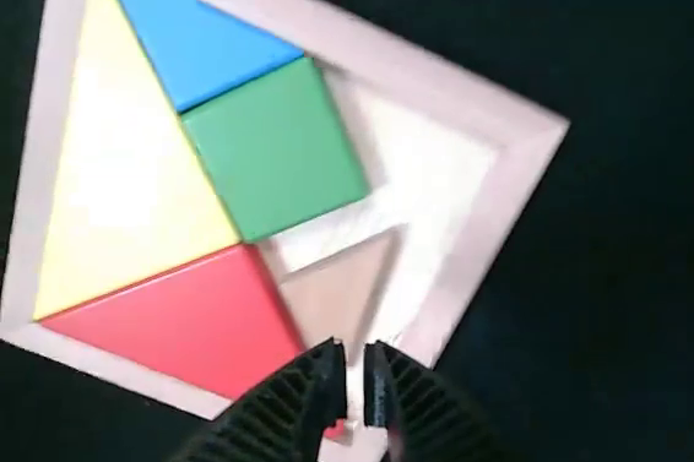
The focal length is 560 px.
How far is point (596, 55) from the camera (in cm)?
13.4
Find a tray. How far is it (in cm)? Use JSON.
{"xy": [515, 146], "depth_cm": 13.8}
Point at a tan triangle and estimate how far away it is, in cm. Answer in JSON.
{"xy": [337, 287], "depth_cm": 15.9}
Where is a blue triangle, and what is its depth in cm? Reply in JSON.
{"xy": [202, 49], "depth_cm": 13.0}
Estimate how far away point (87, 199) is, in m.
0.150
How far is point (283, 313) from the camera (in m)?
0.160
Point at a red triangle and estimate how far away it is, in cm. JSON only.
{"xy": [185, 322], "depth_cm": 16.0}
